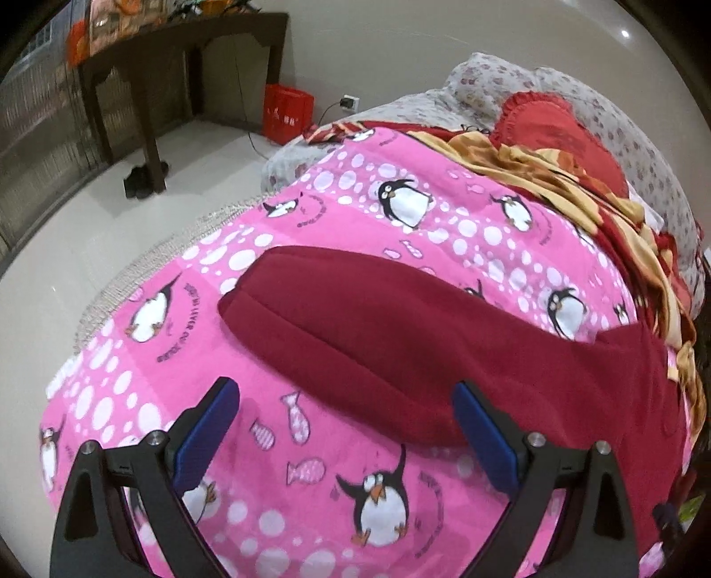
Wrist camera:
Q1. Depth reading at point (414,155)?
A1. 9.5 inches

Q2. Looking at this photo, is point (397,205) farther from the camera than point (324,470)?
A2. yep

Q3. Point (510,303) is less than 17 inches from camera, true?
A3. yep

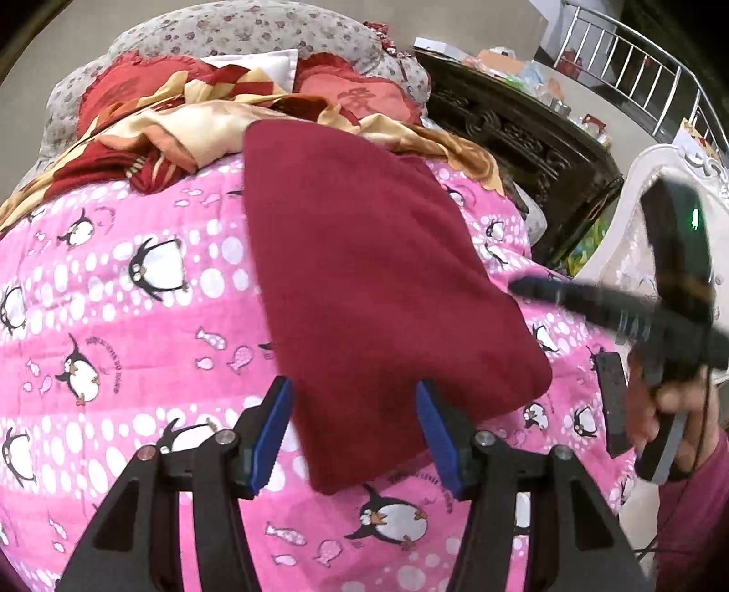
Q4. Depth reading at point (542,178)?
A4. 28.5 inches

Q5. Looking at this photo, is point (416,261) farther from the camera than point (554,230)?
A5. nope

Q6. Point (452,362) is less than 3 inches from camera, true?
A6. nope

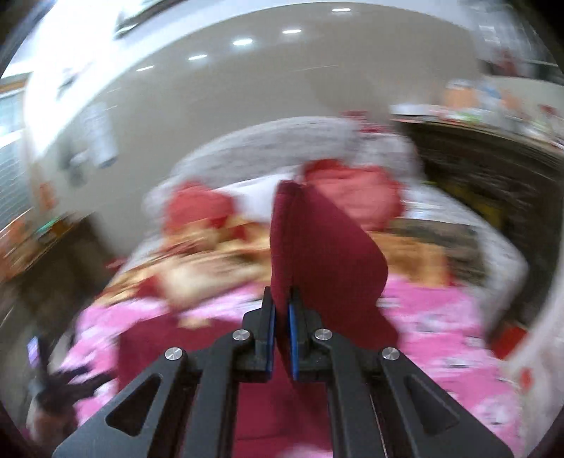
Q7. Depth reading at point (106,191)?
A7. 48.9 inches

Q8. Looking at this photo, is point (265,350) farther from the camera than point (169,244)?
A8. nope

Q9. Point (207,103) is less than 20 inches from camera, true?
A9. nope

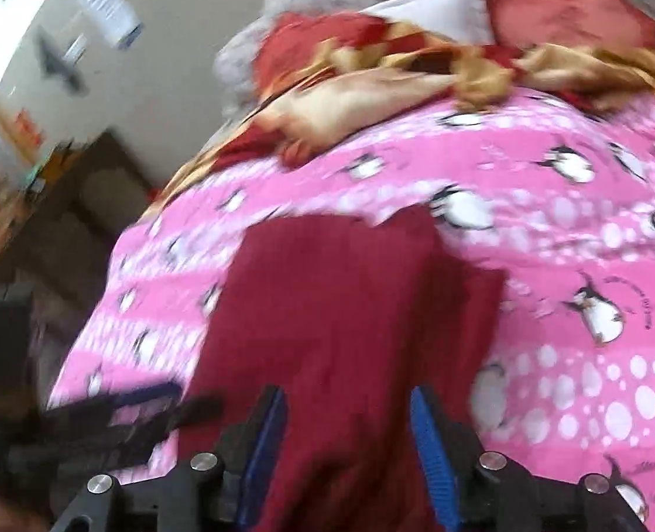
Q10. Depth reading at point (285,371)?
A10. 8.1 inches

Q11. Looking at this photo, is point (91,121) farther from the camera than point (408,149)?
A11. yep

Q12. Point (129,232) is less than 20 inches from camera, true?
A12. nope

